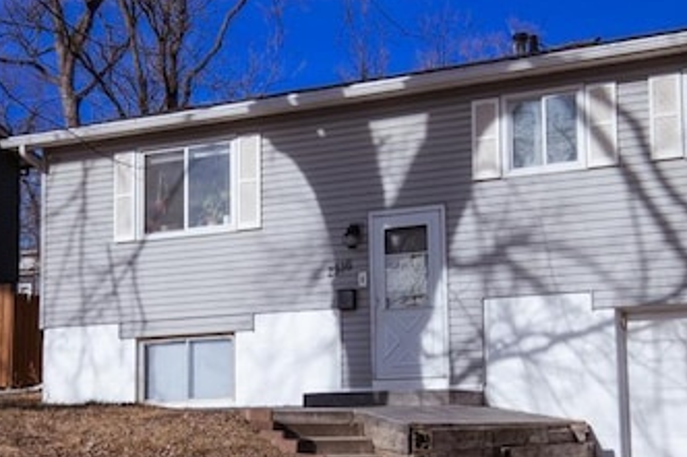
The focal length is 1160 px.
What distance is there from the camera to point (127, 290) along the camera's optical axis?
16013 millimetres

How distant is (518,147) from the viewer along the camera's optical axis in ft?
45.5

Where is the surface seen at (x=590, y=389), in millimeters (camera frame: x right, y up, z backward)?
(2794, -1824, -13014)

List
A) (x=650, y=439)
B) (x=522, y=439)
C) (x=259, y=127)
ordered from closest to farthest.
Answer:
(x=522, y=439) → (x=650, y=439) → (x=259, y=127)

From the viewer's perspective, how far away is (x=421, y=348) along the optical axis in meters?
14.1

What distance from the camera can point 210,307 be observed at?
15403 millimetres

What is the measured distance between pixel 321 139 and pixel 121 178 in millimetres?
3117

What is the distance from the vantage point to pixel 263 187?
50.2 ft

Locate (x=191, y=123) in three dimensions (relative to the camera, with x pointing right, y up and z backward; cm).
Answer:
(-205, 142, -1570)

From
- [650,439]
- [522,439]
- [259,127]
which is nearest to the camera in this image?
[522,439]

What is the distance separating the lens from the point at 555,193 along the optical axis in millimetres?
13520

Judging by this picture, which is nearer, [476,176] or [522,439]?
[522,439]

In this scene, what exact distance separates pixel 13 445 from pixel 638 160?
7772mm

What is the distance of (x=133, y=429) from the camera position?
947 cm

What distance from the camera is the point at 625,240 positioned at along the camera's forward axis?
13.1 metres

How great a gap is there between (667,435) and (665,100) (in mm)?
3739

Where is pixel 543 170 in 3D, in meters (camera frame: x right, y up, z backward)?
(2.34, 0.67, -13.64)

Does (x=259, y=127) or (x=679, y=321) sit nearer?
(x=679, y=321)

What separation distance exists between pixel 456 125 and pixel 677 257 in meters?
3.15

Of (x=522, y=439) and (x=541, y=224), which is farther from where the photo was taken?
(x=541, y=224)

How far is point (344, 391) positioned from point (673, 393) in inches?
151

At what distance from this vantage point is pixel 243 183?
1543 centimetres

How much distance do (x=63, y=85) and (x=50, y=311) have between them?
10.1 m
